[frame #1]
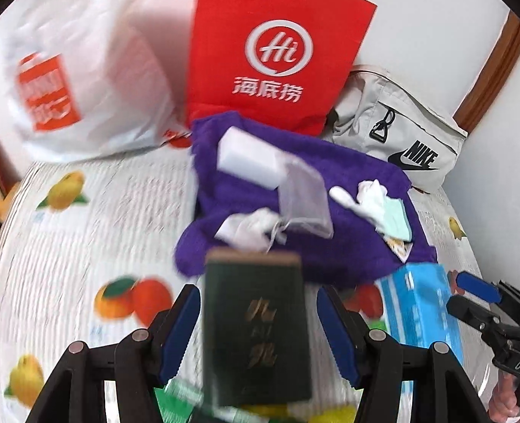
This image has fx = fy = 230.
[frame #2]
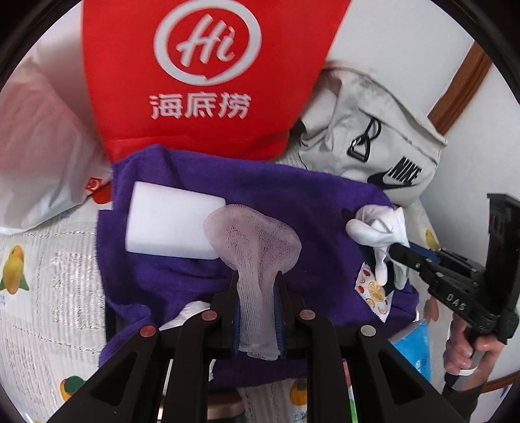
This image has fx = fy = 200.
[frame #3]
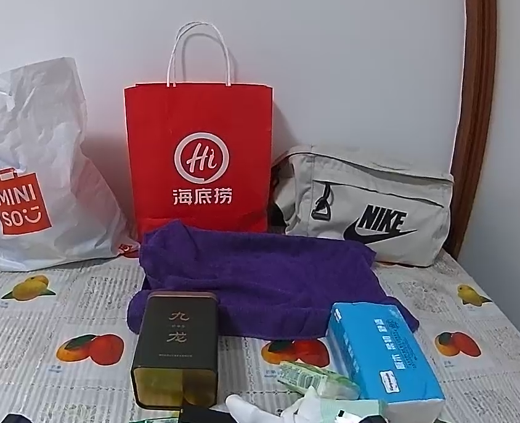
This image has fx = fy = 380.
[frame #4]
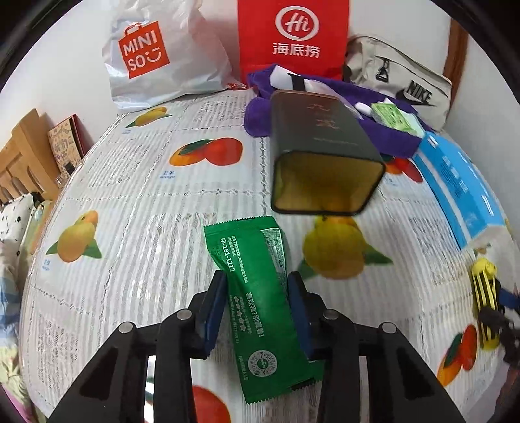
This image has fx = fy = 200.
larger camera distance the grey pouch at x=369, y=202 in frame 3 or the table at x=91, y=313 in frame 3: grey pouch
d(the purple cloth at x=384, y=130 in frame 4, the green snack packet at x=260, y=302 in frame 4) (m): 0.25
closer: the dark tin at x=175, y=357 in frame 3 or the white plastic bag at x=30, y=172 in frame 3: dark tin
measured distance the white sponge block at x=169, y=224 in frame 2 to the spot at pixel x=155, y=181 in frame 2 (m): 0.06
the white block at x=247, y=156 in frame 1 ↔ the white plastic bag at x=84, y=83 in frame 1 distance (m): 0.20
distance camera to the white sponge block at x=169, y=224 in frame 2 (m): 0.14
